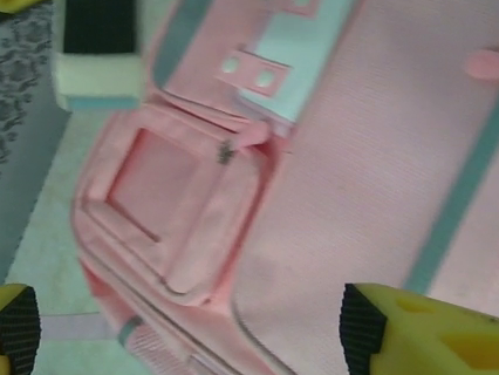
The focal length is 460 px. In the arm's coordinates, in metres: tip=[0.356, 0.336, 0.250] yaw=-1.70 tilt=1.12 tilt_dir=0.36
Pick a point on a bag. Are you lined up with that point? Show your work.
Bag: at (349, 116)
Going straight down, the gripper lands at: (437, 334)
Offset right in the picture ≈ -0.020 m
Offset up in the picture ≈ 0.111 m
Picture right, in the arm's axes = (cos(yaw), sin(yaw)) = (cos(-1.70), sin(-1.70)) = (-0.129, -0.992)
Picture up, in the arm's axes = (-sin(yaw), cos(yaw)) = (0.992, -0.129)
Move = offset right × picture right + offset up × picture up = -0.020 × (-0.129, -0.992) + 0.111 × (0.992, -0.129) = (0.113, 0.006) m
Goal = tip + move = (0.356, 0.336) + (0.113, 0.006) = (0.469, 0.342) m
Distance to move = √(0.113² + 0.006²) = 0.113 m
Lined up (within 0.02 m)? 0.113 ≥ 0.02, so no
